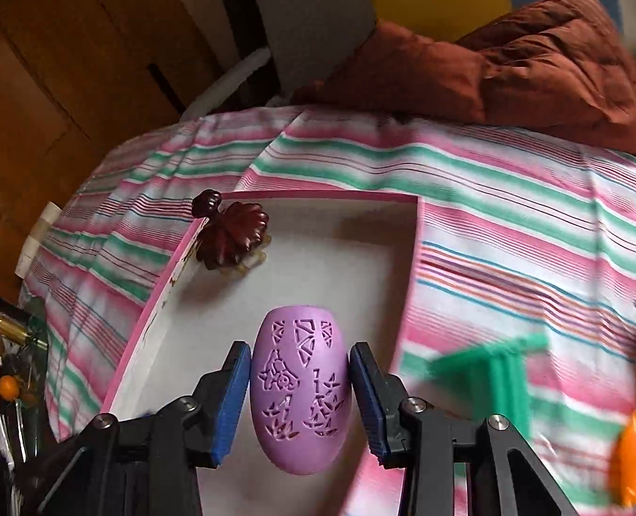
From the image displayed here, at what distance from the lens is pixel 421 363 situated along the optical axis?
153 mm

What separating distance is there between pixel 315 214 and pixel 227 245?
71 mm

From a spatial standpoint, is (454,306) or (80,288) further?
(80,288)

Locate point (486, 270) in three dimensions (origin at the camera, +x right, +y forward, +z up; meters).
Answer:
(0.115, 0.173, -0.007)

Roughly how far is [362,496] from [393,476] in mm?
21

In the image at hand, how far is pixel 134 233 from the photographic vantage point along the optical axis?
13.30 inches

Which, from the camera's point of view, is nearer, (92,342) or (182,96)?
(92,342)

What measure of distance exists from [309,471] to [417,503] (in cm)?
6.2

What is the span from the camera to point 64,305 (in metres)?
0.315

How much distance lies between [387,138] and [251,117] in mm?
230

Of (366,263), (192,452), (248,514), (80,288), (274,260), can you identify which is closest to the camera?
(192,452)

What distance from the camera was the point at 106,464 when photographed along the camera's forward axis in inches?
1.65

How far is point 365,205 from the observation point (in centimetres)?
20.3

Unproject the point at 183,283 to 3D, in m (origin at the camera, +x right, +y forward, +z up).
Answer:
(-0.118, 0.234, -0.022)

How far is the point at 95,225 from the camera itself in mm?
404

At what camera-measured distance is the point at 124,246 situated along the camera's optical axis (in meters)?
0.329

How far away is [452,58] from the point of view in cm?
22.5

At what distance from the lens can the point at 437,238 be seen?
0.642 feet

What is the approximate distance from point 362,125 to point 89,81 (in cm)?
102.1

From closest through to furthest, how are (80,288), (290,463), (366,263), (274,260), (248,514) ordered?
1. (290,463)
2. (248,514)
3. (366,263)
4. (274,260)
5. (80,288)

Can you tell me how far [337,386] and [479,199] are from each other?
0.617ft

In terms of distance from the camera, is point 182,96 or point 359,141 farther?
point 182,96

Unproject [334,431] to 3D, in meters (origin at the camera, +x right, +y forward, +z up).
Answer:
(0.007, 0.093, -0.064)
